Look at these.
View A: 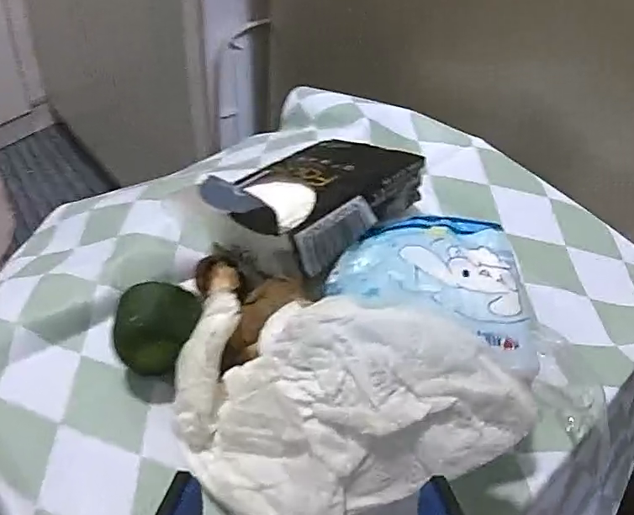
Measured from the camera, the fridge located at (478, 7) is 31 cm away.
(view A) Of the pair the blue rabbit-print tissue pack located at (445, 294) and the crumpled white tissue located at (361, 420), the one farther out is the blue rabbit-print tissue pack.
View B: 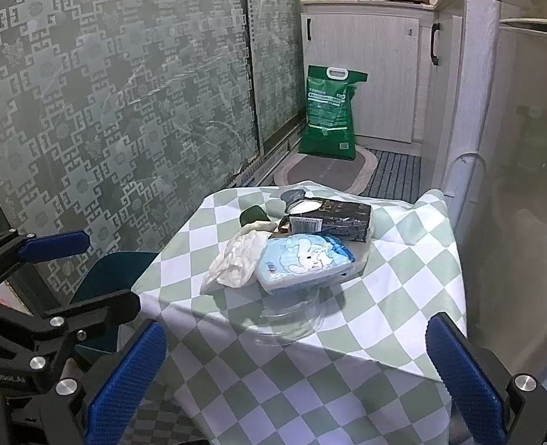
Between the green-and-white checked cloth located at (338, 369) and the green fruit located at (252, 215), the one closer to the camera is the green-and-white checked cloth.
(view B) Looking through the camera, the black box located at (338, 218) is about 27 cm away.
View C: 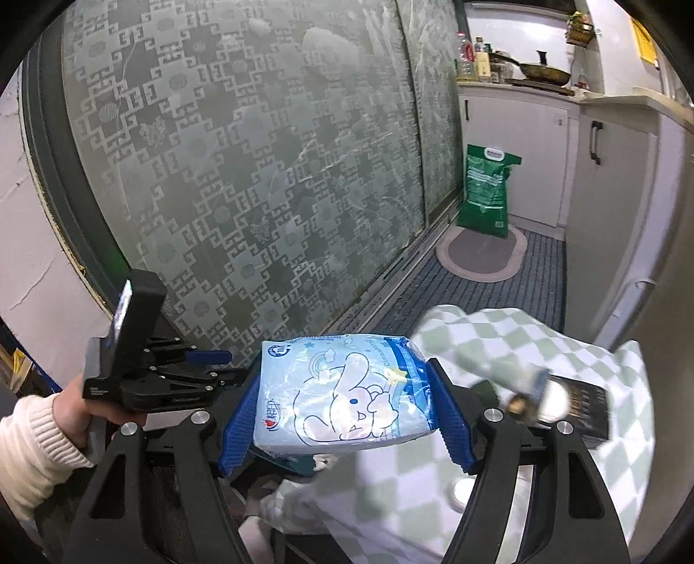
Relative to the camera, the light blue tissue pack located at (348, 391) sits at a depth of 10 cm.
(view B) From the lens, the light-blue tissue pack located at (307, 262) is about 24 cm away.
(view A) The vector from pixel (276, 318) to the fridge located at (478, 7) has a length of 27 cm.
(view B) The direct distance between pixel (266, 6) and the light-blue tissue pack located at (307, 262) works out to 120 cm.
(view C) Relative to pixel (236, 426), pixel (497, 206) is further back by 98 cm.
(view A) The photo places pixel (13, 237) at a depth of 91 cm.
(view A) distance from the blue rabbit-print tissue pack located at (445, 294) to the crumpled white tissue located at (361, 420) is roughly 5 cm
